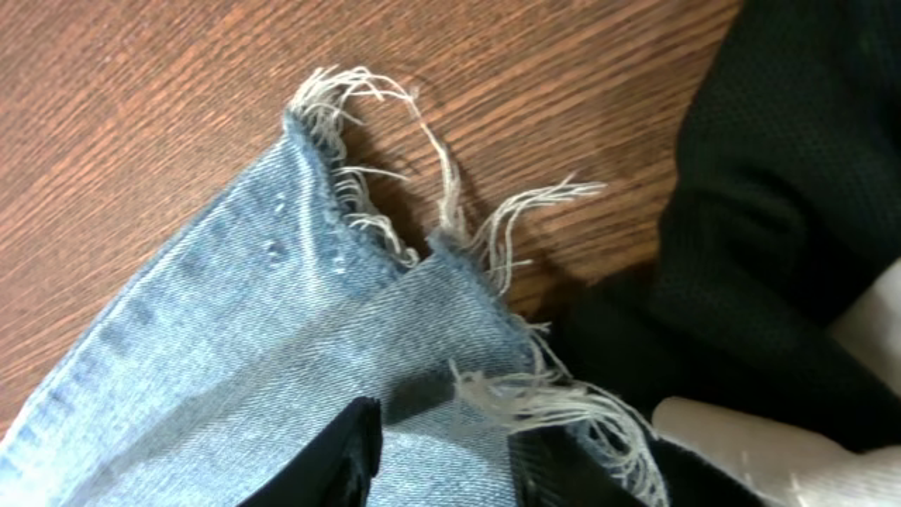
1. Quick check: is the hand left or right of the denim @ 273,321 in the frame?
Right.
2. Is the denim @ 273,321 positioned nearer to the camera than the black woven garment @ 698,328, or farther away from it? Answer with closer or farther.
Farther.
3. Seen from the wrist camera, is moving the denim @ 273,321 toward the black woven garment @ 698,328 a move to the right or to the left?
Right.
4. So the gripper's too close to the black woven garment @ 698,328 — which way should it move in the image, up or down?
Down.
